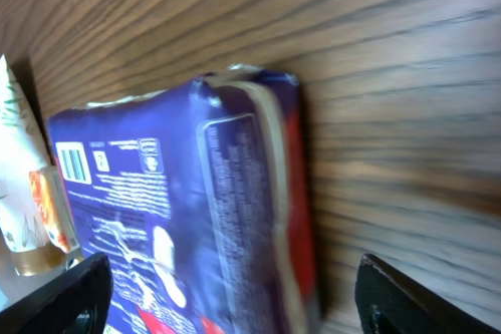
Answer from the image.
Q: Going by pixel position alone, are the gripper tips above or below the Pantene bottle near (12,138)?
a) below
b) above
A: a)
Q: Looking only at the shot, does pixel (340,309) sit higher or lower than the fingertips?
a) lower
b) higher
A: a)
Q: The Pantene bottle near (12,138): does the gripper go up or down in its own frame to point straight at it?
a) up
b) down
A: b)
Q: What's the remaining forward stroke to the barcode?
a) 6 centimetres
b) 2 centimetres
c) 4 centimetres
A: a)
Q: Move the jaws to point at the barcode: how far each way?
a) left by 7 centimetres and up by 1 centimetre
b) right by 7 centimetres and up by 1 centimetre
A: a)
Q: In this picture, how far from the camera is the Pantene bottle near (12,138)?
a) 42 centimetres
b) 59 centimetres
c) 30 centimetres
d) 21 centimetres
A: c)
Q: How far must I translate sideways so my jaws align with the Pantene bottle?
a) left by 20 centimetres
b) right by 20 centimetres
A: a)
